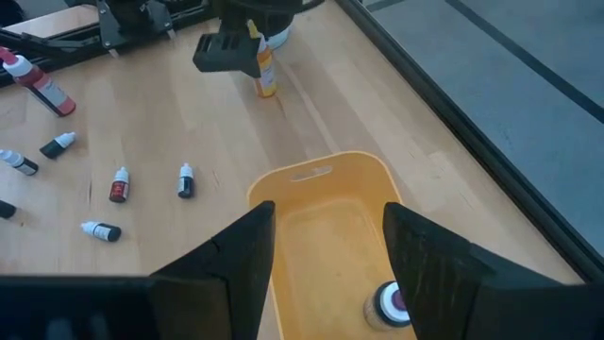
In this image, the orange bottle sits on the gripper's left.
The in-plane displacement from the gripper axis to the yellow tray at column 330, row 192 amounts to 1.0 inches right and 3.9 inches down.
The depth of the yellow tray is 14.3 inches.
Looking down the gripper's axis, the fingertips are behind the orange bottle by 14.8 inches.
